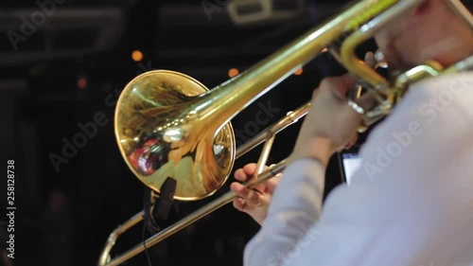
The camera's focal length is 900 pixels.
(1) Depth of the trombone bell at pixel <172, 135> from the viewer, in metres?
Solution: about 1.361 m
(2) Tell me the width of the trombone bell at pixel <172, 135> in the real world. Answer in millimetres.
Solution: about 210 mm
